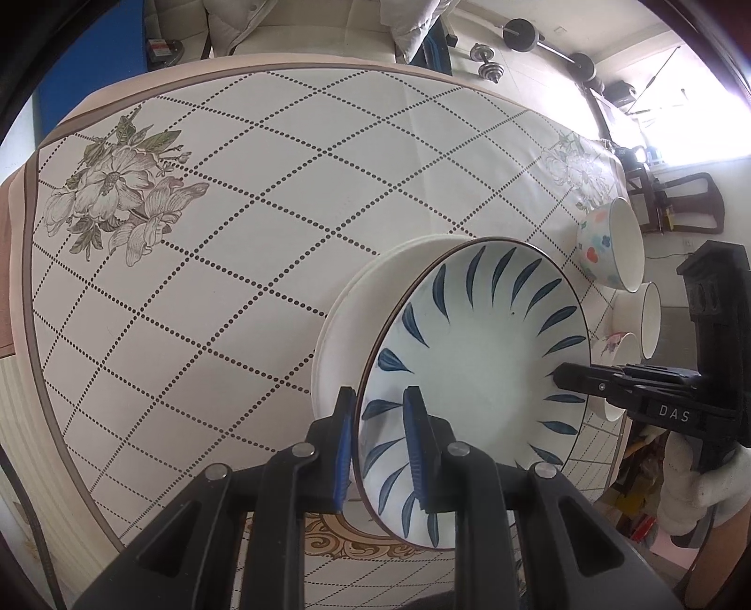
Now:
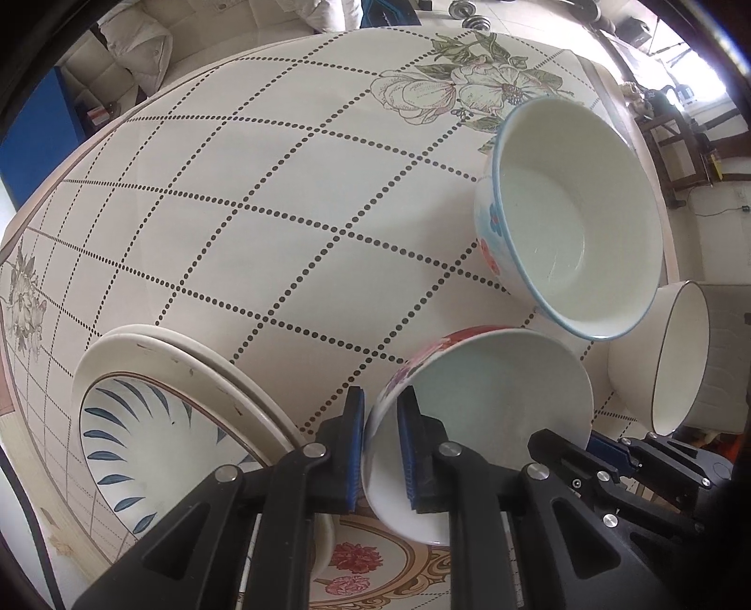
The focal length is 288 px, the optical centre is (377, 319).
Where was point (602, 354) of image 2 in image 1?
[610, 316]
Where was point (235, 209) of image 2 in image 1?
[494, 194]
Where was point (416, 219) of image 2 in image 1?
[559, 231]
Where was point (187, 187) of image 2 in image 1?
[463, 163]
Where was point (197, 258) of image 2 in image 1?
[473, 212]
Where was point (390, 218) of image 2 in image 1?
[551, 228]
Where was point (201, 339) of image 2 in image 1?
hidden
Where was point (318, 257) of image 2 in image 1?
[529, 236]
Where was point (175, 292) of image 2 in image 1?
[455, 227]
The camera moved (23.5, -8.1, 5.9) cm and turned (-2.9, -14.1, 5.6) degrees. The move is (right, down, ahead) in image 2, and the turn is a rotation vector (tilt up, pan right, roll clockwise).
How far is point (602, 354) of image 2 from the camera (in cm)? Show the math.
Same point in image 1: (610, 316)
Lens distortion: too large to triangulate
Depth by eye ≈ 16.6 cm
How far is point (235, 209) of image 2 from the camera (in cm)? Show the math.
Same point in image 1: (494, 194)
Lens distortion: too large to triangulate
Depth by eye ≈ 14.2 cm
